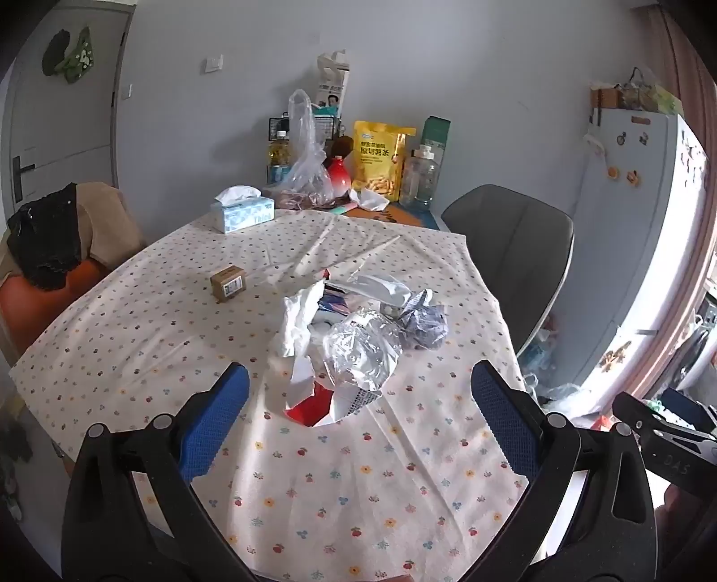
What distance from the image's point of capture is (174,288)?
357 millimetres

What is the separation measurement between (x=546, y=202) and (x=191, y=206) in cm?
176.4

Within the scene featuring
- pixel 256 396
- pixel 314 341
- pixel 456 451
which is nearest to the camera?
pixel 456 451

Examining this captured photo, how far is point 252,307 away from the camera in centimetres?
34.7

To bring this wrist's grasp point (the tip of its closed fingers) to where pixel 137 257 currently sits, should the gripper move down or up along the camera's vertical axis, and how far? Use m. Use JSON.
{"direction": "up", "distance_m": 0.092}

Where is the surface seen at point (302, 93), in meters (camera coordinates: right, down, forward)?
(-0.165, -0.571, 0.656)

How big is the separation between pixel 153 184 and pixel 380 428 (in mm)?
1692

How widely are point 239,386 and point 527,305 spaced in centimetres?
79.0

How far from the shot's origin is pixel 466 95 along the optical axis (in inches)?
33.71

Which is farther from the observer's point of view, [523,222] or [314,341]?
[523,222]

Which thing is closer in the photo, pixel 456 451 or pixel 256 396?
pixel 456 451

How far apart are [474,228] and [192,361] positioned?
33.81 inches

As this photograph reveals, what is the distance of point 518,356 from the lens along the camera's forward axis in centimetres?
68.5

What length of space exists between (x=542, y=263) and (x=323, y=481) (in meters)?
0.765

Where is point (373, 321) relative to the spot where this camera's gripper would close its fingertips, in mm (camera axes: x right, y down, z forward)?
(17, 2, 157)

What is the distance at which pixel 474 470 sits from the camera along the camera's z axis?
0.600 feet

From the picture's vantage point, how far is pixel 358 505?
0.513 feet

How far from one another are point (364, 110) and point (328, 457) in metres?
1.141

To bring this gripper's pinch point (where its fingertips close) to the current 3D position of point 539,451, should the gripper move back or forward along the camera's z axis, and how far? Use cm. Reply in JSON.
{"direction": "back", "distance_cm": 7.7}

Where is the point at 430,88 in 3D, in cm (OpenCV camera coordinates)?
(28.9, -79.4, 86.8)

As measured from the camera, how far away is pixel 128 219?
51.9 cm

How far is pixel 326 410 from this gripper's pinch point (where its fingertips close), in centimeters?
11.4

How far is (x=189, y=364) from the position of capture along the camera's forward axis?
248 millimetres

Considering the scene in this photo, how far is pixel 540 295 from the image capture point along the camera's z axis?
638 mm

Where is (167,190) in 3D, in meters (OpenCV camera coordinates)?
(-1.053, -0.531, 1.193)

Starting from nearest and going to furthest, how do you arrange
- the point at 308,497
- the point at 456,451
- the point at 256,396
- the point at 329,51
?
1. the point at 308,497
2. the point at 456,451
3. the point at 256,396
4. the point at 329,51

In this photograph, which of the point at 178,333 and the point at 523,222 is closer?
the point at 178,333
